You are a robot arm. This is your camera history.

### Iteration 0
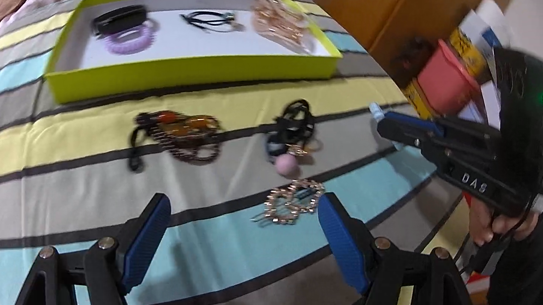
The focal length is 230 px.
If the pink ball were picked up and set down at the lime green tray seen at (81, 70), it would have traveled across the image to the left.

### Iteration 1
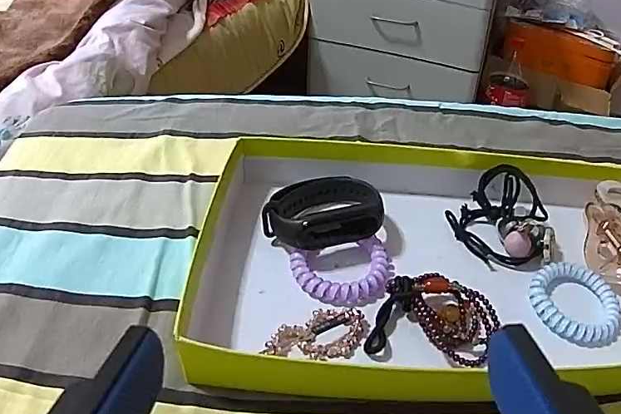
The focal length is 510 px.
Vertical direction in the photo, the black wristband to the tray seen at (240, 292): down.
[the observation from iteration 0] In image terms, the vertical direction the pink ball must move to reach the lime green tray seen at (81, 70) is up.
